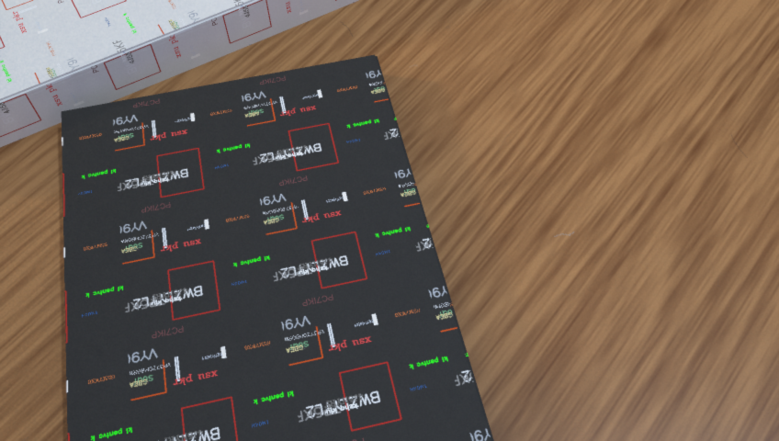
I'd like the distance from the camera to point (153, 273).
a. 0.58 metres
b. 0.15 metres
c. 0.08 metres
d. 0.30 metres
d. 0.30 metres
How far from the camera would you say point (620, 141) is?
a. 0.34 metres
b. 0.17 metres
a. 0.34 metres
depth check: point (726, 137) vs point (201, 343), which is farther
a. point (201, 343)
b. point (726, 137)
b. point (726, 137)
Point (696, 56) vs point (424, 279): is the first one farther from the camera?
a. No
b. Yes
b. Yes
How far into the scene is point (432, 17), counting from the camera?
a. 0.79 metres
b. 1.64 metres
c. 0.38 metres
c. 0.38 metres
